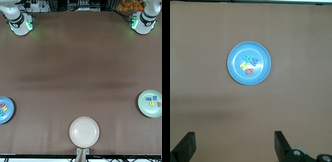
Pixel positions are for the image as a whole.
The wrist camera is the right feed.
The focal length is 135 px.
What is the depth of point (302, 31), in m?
0.63
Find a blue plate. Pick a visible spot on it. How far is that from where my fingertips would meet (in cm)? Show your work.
Where the fingertips would meet: at (235, 132), depth ≈ 16.4 cm
Blue plate: at (236, 68), depth ≈ 62.6 cm
Ahead = object depth - fingertip depth = 62.6 - 16.4 = 46.2 cm
Right of the fingertips ≈ -2.6 cm
Down from the fingertips ≈ -13.4 cm
Straight-line distance = sqrt(ahead^2 + right^2 + down^2) = sqrt(46.2^2 + (-2.6)^2 + (-13.4)^2) = 48.2 cm
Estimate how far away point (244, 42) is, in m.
0.61
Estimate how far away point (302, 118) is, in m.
0.65
